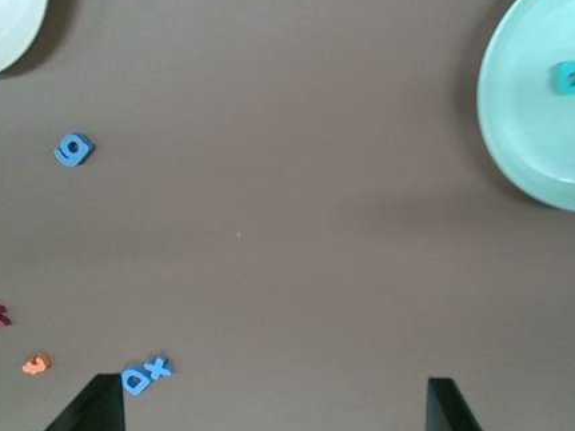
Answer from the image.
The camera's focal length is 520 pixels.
Comparing how far the surface at column 107, row 383 and the surface at column 574, row 163 are from the camera, the nearer is the surface at column 107, row 383.
Looking at the surface at column 182, row 354 and the surface at column 158, row 136, the camera sits closer to the surface at column 158, row 136.
From the surface at column 208, row 291 to the surface at column 182, row 354 it is 8.6 cm.
The surface at column 208, row 291 and the surface at column 127, row 418 differ in depth, and the closer of them is the surface at column 208, row 291.
Seen from the camera, the surface at column 2, row 184 lies at a depth of 51.4 cm.
The 3D distance between the surface at column 574, row 163 and the surface at column 127, row 418 comes to 53.5 cm.
